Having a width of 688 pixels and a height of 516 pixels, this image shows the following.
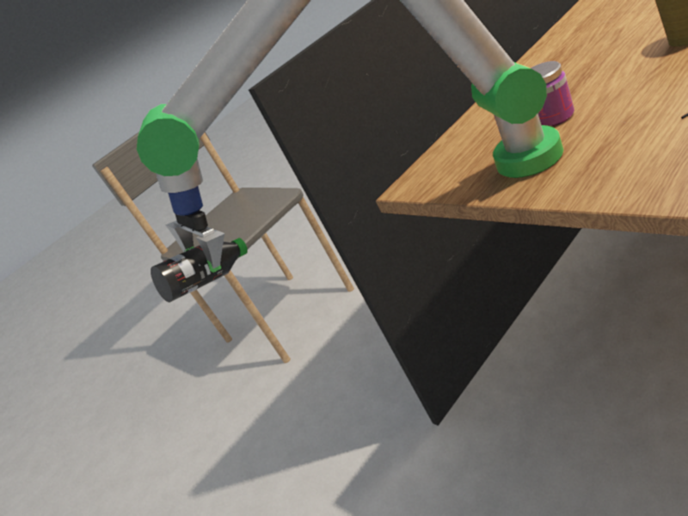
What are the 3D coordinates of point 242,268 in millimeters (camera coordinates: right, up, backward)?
(-486, -51, -2889)

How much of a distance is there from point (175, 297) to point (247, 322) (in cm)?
158.6

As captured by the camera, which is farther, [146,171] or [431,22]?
[146,171]

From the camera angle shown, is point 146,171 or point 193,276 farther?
point 146,171

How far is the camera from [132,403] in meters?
2.37

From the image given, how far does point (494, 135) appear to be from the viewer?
113.4cm

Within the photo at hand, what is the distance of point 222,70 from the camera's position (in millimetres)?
815

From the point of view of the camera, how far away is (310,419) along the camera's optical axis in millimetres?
1857

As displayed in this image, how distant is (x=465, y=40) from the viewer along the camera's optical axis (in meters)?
0.86

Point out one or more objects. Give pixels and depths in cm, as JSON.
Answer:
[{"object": "bottle", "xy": [193, 270], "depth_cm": 91.8}]

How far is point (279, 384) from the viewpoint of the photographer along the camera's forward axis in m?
2.06

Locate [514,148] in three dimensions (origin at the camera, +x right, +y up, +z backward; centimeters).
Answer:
(27.2, 17.5, -96.6)

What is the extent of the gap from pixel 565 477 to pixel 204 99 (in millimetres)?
1113

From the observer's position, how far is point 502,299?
1.75 meters

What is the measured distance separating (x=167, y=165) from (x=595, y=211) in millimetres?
591

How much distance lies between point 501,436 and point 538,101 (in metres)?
0.91

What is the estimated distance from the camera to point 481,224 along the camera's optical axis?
1.65 metres

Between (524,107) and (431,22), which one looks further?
(524,107)
